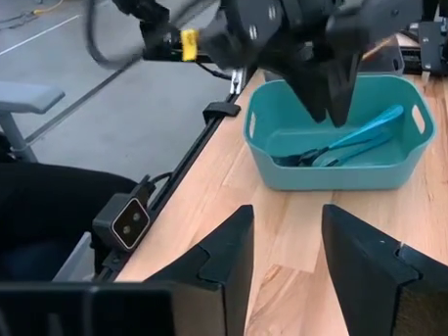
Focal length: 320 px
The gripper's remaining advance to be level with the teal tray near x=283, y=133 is 0.354 meters.
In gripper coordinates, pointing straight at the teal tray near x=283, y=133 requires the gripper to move down.
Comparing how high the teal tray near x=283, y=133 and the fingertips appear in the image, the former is higher.
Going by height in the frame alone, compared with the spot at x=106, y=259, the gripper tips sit higher.
